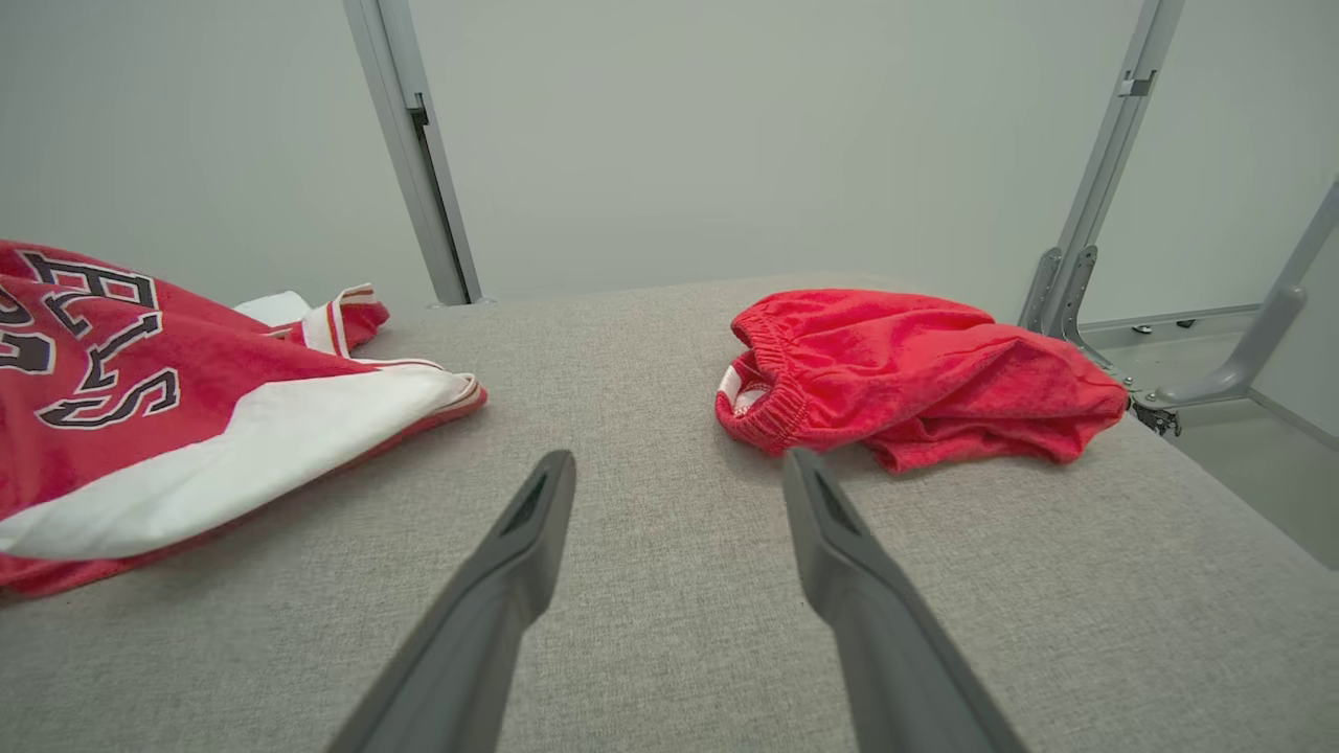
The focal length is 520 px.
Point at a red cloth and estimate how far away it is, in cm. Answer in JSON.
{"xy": [894, 372], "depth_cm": 22.1}
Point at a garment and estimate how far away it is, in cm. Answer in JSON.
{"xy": [230, 414], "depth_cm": 24.6}
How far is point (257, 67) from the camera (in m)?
0.57
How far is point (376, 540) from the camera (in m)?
0.21
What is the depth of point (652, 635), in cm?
17.5
